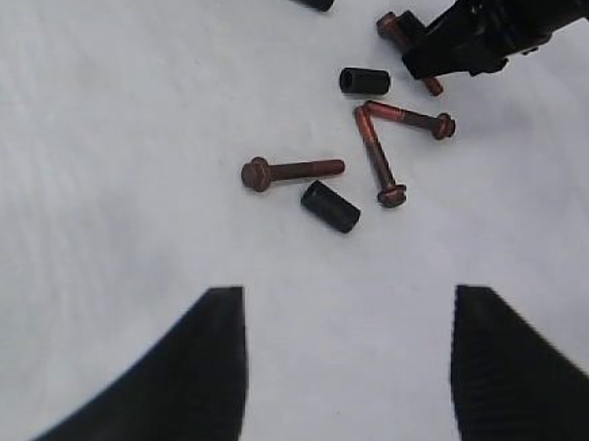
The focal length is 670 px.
### Who's farther from the camera here, the spot at pixel (29, 158) or the spot at pixel (508, 179)?
The spot at pixel (508, 179) is further.

### The spot at pixel (29, 158) is how far from the spot at pixel (299, 409)?
Best guess: 182mm.

### the depth at the spot at pixel (406, 49)?
486mm, roughly.

### What's the range from the camera to the spot at pixel (175, 135)?
374mm, roughly.

